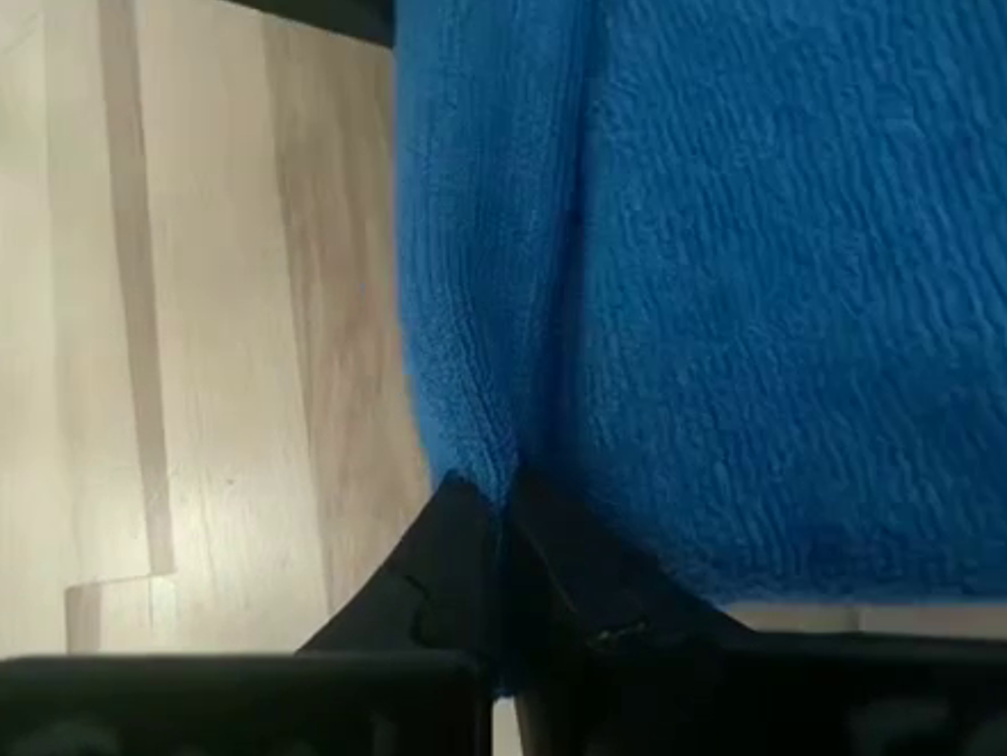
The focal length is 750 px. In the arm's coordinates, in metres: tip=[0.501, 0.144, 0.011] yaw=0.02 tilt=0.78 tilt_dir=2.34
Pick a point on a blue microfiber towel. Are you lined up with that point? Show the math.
Blue microfiber towel: at (763, 161)
Where the gripper would land, going straight down: (528, 496)
Error right in the picture ~ 0.042 m
Error up in the picture ~ 0.046 m
Picture right, in the arm's axes = (cos(yaw), sin(yaw)) = (cos(0.02), sin(0.02)) = (1.000, 0.020)
Picture up, in the arm's axes = (-sin(yaw), cos(yaw)) = (-0.020, 1.000)
Move = error right * picture right + error up * picture up = 0.042 * (1.000, 0.020) + 0.046 * (-0.020, 1.000) = (0.041, 0.047) m
New position = tip + move = (0.501, 0.144) + (0.041, 0.047) = (0.542, 0.191) m
Distance to move = sqrt(0.041**2 + 0.047**2) = 0.062 m
Lined up (within 0.02 m)? 0.062 >= 0.02, so no
